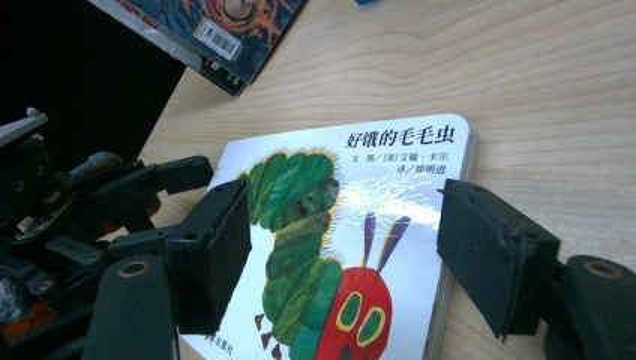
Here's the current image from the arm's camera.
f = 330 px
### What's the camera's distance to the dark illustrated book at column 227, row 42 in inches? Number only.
11.7

